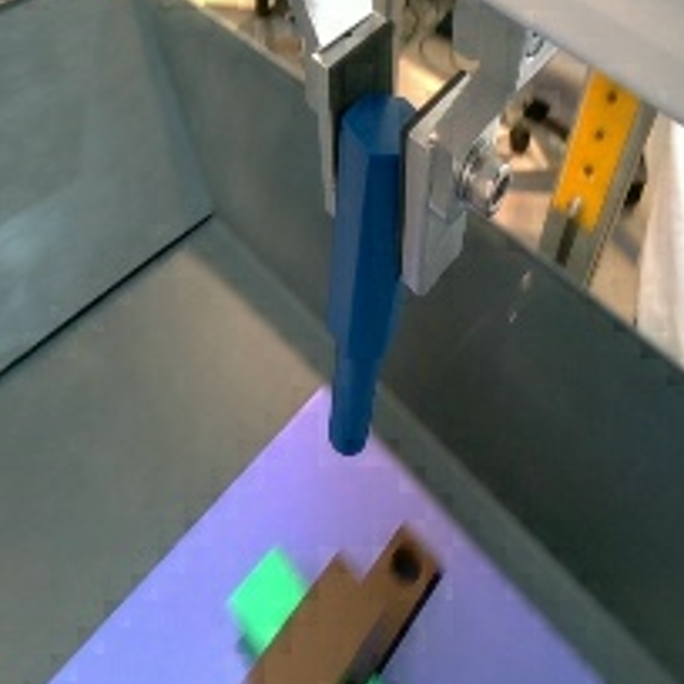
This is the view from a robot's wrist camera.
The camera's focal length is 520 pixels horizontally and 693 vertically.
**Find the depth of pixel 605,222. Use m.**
about 0.354 m

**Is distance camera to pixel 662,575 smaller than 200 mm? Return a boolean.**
false

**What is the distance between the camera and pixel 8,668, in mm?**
about 350 mm

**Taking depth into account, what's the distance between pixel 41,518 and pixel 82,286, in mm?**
about 167 mm

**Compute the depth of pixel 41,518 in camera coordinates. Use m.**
about 0.400 m

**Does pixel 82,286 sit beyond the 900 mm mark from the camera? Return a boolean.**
false

